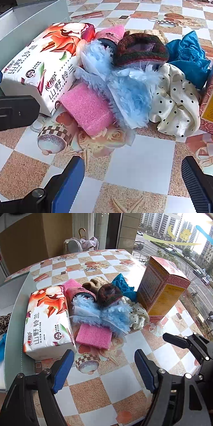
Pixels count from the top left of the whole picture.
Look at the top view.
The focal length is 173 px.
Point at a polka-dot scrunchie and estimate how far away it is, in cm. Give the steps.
Location: (176, 101)
Endpoints: (153, 97), (198, 108)
Size in the image = sqrt((198 - 153)^2 + (108 - 97)^2) = 46 px
Physical size ≈ 4.9 cm
Distance = focal length * physical size / size in the image = 173 * 4.9 / 46 = 18.4 cm
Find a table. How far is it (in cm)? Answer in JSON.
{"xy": [139, 166], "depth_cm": 17.7}
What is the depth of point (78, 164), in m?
0.105
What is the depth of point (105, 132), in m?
0.203
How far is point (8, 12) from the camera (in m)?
0.314
